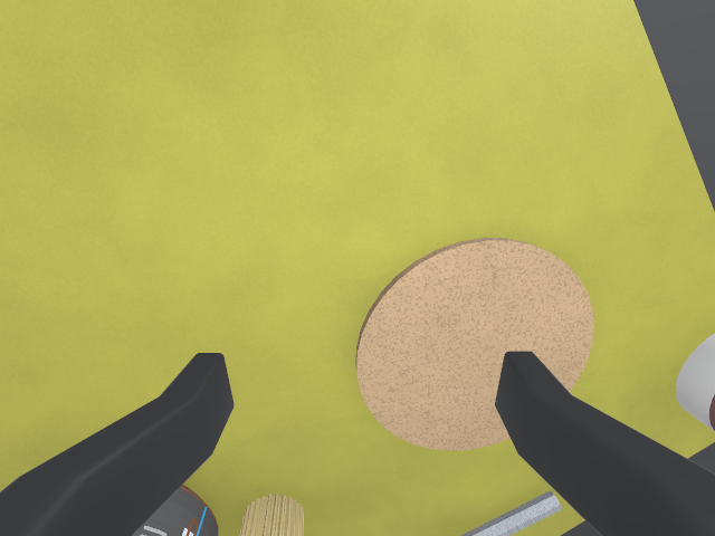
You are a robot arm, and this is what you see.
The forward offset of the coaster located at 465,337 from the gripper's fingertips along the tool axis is 1.2 inches.
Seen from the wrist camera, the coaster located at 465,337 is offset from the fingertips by 1.6 inches right.
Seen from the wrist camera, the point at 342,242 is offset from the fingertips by 0.3 inches left.
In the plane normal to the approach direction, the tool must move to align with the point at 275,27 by 1.0 inches left and 3.9 inches up.
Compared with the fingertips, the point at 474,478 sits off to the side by 2.2 inches right.
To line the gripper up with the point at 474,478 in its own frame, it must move 3.5 inches down.
